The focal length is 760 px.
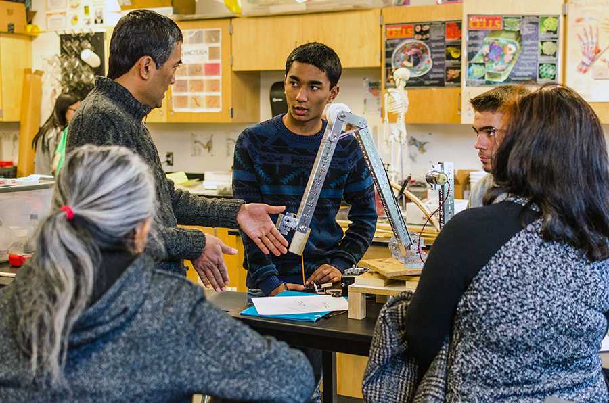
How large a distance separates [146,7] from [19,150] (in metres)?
1.72

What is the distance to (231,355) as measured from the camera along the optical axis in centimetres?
130

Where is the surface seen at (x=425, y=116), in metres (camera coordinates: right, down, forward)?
(0.74, -0.52, 4.64)

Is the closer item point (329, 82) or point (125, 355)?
point (125, 355)

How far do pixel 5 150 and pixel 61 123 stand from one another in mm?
1384

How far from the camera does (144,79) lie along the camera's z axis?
224cm

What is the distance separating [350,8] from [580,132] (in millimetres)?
3315

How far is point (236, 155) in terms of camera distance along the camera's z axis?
8.91 feet

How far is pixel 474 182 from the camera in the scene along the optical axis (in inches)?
174

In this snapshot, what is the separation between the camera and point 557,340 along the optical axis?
1555 millimetres

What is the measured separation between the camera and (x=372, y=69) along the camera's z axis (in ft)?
16.7

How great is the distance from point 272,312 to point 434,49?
2.90 metres

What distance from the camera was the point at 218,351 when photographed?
51.1 inches

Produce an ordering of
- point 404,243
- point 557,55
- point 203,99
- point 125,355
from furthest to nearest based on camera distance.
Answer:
point 203,99 > point 557,55 > point 404,243 > point 125,355

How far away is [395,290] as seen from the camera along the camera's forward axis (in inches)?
81.7

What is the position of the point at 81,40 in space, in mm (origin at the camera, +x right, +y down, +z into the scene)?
(-1713, -1235, 5867)

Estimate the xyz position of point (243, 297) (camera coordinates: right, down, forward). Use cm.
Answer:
(-19, 30, 234)

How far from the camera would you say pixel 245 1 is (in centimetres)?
500

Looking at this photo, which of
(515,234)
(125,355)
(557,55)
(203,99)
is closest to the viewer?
(125,355)

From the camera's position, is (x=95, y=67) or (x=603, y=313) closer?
(x=603, y=313)

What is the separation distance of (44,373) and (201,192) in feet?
13.1

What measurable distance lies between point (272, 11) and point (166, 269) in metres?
3.10

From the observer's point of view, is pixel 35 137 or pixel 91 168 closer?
pixel 91 168
